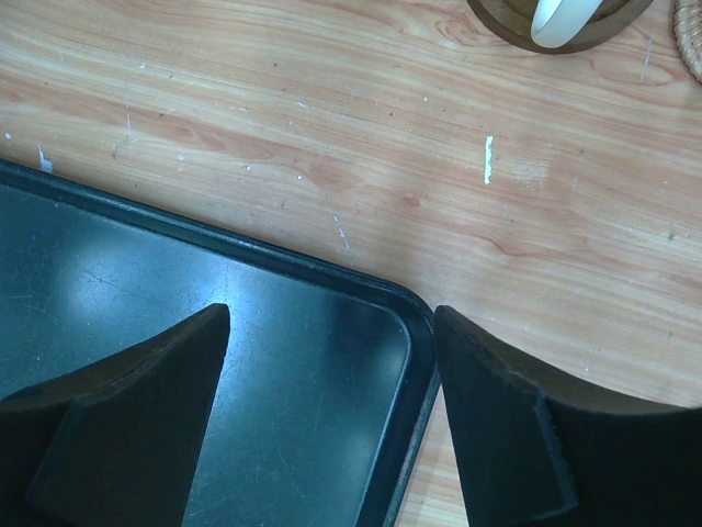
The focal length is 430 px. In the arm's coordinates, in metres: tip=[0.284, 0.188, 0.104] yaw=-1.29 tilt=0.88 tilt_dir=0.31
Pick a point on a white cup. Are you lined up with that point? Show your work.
White cup: pixel (559, 19)
Spot straight below the gripper: (342, 298)
Error right in the picture ≈ 0.093 m
Error up in the picture ≈ 0.119 m
Picture right, in the arm's axes = (cos(yaw), sin(yaw)) = (cos(-1.29), sin(-1.29)) = (0.277, -0.961)
Picture up, in the arm's axes = (-sin(yaw), cos(yaw)) = (0.961, 0.277)
Move = error right · picture right + error up · picture up = 0.093 · (0.277, -0.961) + 0.119 · (0.961, 0.277) = (0.140, -0.056) m
New position = tip + move = (0.284, 0.188) + (0.140, -0.056) = (0.424, 0.132) m
Distance to move = √(0.140² + (-0.056)²) = 0.151 m
Lined up (within 0.02 m)? 0.151 ≥ 0.02, so no
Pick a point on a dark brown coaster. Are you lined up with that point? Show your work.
Dark brown coaster: pixel (506, 17)
Spot straight below the gripper: (342, 298)
Error right in the picture ≈ 0.087 m
Error up in the picture ≈ 0.149 m
Picture right, in the arm's axes = (cos(yaw), sin(yaw)) = (cos(-1.29), sin(-1.29)) = (0.277, -0.961)
Picture up, in the arm's axes = (-sin(yaw), cos(yaw)) = (0.961, 0.277)
Move = error right · picture right + error up · picture up = 0.087 · (0.277, -0.961) + 0.149 · (0.961, 0.277) = (0.167, -0.042) m
New position = tip + move = (0.284, 0.188) + (0.167, -0.042) = (0.451, 0.146) m
Distance to move = √(0.167² + (-0.042)²) = 0.172 m
Lined up (within 0.02 m)? 0.172 ≥ 0.02, so no
